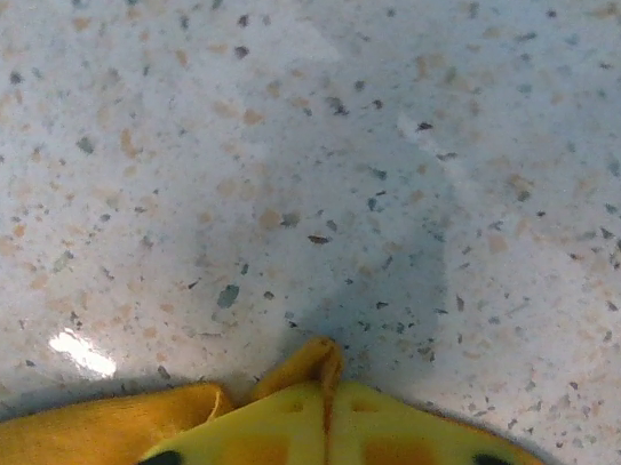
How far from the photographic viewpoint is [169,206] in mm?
85

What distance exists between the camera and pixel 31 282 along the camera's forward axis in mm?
89

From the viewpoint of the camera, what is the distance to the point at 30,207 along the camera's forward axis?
0.085m

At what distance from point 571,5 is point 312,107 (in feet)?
0.155

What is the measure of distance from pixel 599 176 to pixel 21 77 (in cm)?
10.7

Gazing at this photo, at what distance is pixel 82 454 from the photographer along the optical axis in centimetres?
9.2

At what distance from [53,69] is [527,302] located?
0.099m

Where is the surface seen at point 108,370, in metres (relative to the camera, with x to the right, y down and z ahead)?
(-0.042, 0.029, 0.093)

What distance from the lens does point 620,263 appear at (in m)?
0.085

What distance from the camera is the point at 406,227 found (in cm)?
8.5

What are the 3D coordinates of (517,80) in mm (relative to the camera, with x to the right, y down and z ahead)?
(37, -27, 78)

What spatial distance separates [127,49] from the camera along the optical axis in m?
0.078

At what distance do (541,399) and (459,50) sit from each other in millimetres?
73

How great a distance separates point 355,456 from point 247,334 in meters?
0.036

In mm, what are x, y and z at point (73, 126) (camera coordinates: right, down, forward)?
(-43, -19, 81)

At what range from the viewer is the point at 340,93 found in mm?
79

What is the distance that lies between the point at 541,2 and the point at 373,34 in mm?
29

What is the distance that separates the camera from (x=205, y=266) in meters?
0.087
